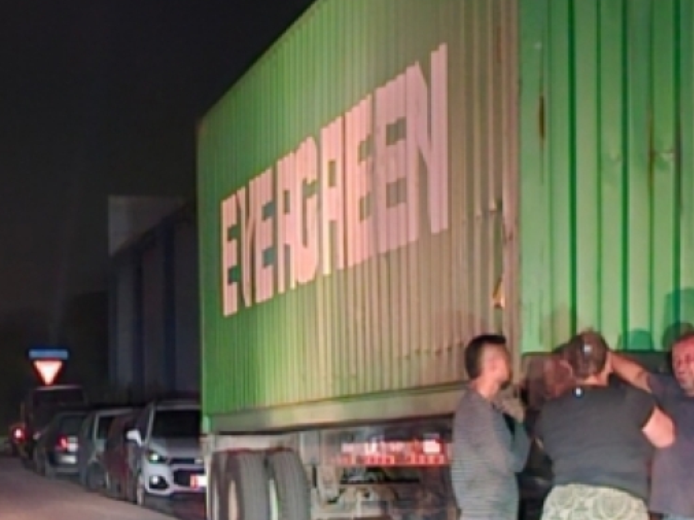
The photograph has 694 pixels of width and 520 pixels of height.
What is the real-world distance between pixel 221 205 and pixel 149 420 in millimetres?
9528

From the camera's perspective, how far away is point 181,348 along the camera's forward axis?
169ft

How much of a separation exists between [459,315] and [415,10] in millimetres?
2294

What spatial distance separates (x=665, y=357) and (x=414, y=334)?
2562 mm

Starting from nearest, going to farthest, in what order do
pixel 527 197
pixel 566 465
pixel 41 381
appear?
1. pixel 566 465
2. pixel 527 197
3. pixel 41 381

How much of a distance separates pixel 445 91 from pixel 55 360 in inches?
1756

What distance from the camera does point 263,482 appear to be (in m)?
16.7

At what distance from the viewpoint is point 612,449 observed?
8630 millimetres

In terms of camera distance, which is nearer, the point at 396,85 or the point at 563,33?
the point at 563,33

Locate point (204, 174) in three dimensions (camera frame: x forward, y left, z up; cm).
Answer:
(2040, 153, 92)

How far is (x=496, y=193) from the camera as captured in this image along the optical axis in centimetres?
1077

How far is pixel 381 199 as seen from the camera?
43.8 feet

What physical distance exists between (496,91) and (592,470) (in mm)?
2933

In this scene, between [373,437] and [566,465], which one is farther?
[373,437]

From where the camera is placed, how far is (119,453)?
29380 mm

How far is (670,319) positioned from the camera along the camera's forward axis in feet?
34.1

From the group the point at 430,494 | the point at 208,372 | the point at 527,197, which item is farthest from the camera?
the point at 208,372

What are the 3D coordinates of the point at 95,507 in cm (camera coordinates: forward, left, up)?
(2718, 366, -358)

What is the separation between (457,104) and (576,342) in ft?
10.5

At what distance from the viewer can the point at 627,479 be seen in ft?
28.3

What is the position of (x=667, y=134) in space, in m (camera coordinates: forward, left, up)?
(10.50, -1.76, 0.68)

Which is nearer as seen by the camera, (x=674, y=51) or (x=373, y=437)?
(x=674, y=51)

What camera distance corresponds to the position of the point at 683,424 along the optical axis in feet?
30.9
